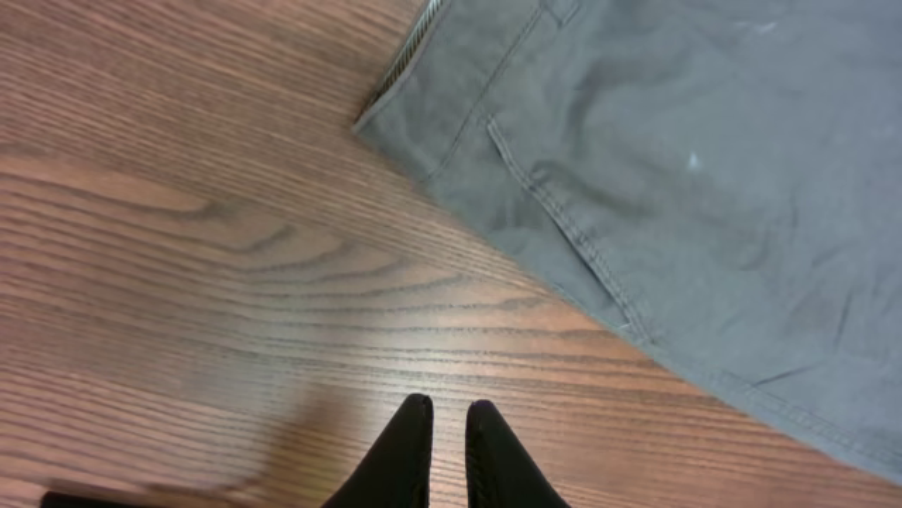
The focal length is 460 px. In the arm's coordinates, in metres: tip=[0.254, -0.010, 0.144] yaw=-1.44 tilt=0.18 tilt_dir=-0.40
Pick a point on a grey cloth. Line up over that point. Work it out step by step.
Grey cloth: at (656, 138)
Going straight down, the gripper lands at: (424, 232)
Error right in the image ≈ 0.120 m
Error up in the image ≈ 0.049 m
Image right, in the arm's axes = (cos(yaw), sin(yaw)) = (cos(-1.44), sin(-1.44)) = (0.130, -0.991)
Image up, in the arm's axes = (-sin(yaw), cos(yaw)) = (0.991, 0.130)
Move = error right × image right + error up × image up = 0.120 × (0.130, -0.991) + 0.049 × (0.991, 0.130) = (0.064, -0.113) m
New position = tip + move = (0.254, -0.010) + (0.064, -0.113) = (0.318, -0.123) m
Distance to move = √(0.064² + (-0.113)²) = 0.130 m
Lined up before the move (within 0.02 m)? 0.130 ≥ 0.02, so no
